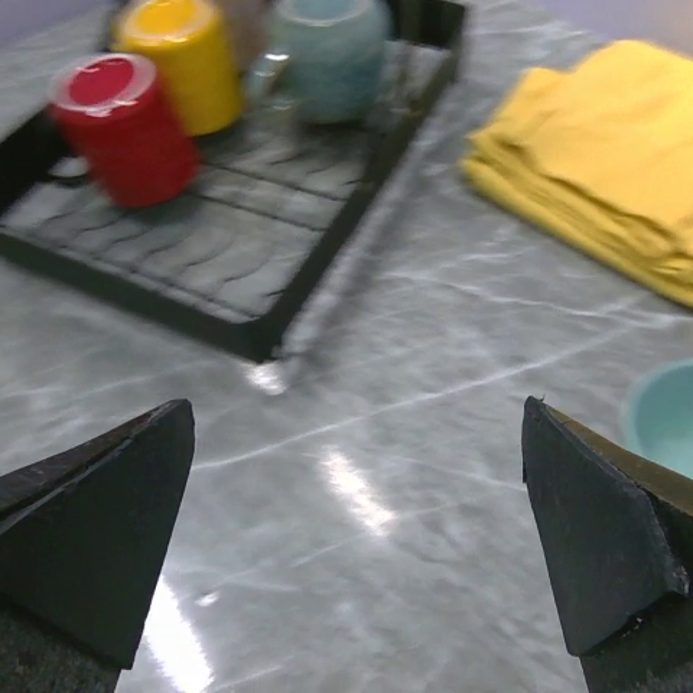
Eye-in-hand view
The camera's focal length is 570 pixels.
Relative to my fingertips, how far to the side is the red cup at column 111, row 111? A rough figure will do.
The lateral shift required before the jaws line up with the red cup at column 111, row 111 is 19 cm to the left.
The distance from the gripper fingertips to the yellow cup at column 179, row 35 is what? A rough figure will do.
Distance from the claw tips to the yellow cup at column 179, row 35 is estimated at 43 cm.
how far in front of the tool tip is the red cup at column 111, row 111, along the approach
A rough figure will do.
Depth-wise, along the approach, the red cup at column 111, row 111 lies in front of the fingers by 30 cm.
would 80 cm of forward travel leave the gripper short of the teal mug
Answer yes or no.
No.
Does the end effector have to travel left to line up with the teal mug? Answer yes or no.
Yes.
